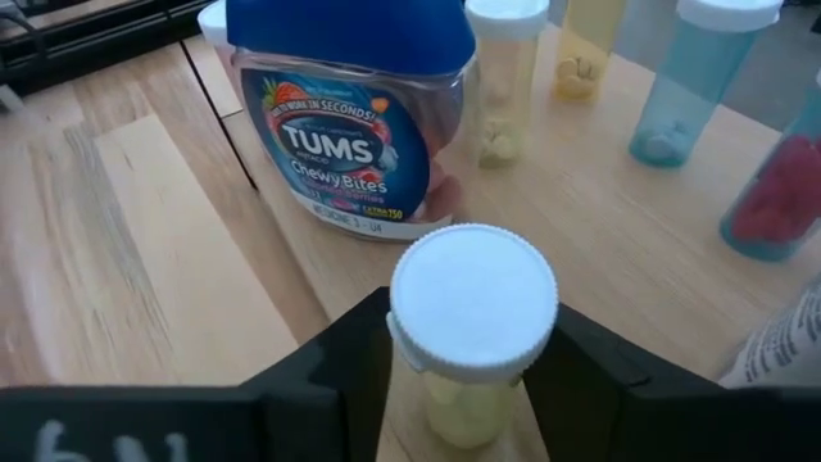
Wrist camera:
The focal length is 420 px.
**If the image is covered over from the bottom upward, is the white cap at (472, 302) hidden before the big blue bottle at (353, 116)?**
yes

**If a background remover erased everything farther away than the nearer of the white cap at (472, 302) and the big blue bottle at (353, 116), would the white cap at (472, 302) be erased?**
no

